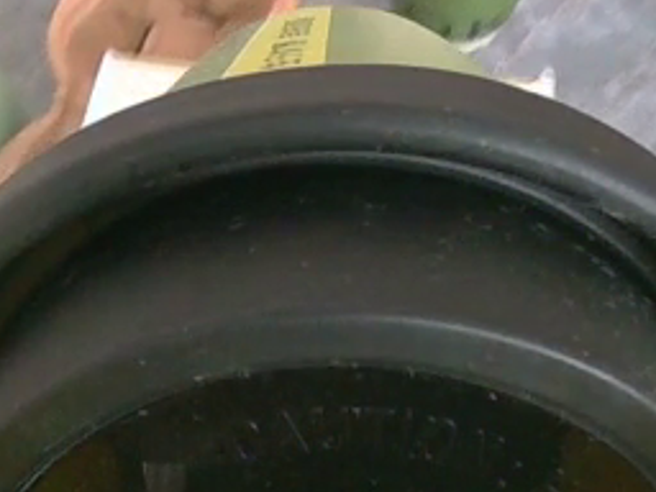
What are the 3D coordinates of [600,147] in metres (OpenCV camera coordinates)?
(0.021, -0.008, 0.077)

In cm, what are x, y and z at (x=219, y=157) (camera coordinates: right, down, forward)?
(-0.8, -0.7, 7.4)

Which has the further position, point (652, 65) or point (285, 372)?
point (652, 65)

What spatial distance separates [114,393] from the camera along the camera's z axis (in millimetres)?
66

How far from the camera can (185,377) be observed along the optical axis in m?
0.07

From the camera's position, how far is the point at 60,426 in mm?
67

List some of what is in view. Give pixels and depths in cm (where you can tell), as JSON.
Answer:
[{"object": "green cup", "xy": [290, 52]}, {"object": "takeout coffee", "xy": [339, 472], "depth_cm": 7.3}]

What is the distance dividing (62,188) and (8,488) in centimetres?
2.2

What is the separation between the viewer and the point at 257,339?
0.06m

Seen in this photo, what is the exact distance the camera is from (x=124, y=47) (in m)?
0.48

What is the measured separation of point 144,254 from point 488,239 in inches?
0.98

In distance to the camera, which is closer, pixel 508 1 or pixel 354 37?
pixel 354 37

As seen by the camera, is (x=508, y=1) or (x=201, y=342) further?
(x=508, y=1)

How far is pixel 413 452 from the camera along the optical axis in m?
0.07

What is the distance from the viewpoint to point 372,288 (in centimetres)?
6.5

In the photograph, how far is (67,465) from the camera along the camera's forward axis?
0.235 ft

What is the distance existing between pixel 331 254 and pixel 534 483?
22 millimetres

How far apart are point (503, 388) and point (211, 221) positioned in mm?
25
